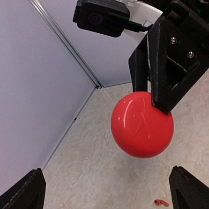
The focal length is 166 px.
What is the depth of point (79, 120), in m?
0.74
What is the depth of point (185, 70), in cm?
14.3
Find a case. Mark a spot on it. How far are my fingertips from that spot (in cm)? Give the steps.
Where the fingertips would meet: at (106, 178), depth: about 9.4 cm
Case: at (142, 125), depth: about 11.3 cm
Forward = object depth - fingertip depth = 11.3 - 9.4 = 1.9 cm
Right of the fingertips: about 2.5 cm
Down from the fingertips: about -3.1 cm
Distance = sqrt(forward^2 + right^2 + down^2) = sqrt(1.9^2 + 2.5^2 + (-3.1)^2) = 4.4 cm
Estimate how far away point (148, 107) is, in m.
0.12
